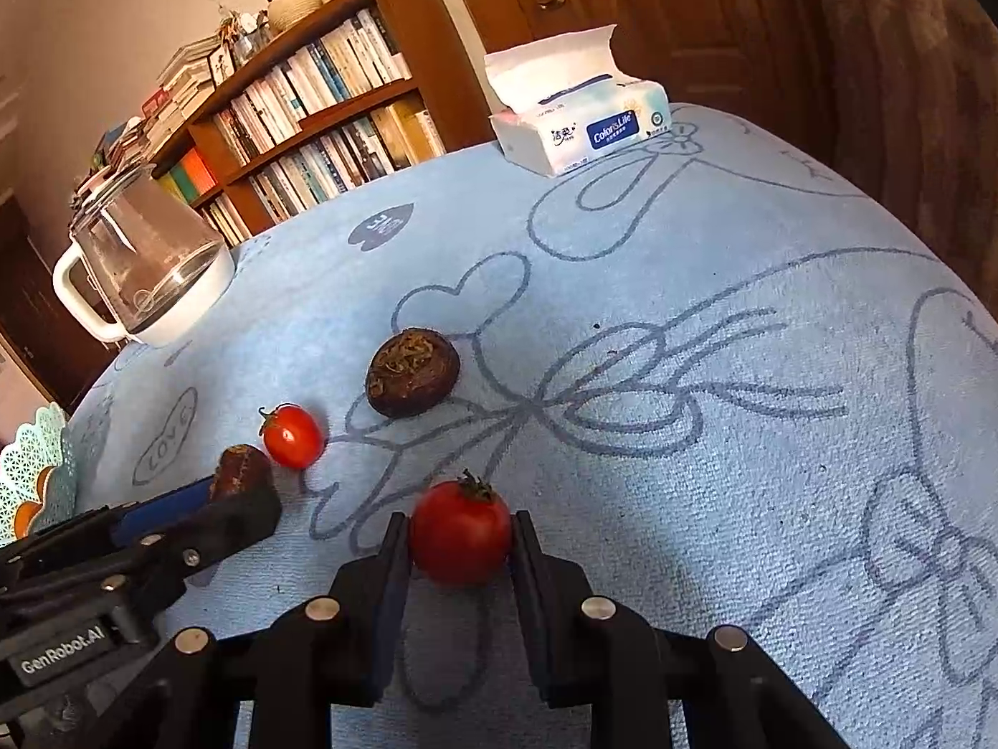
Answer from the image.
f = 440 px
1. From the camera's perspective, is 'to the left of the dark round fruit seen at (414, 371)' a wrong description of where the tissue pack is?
yes
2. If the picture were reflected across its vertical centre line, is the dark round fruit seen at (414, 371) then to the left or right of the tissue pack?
right
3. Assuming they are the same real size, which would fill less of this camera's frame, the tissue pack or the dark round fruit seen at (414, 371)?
the tissue pack
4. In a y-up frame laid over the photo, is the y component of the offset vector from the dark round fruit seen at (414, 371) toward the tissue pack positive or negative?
positive
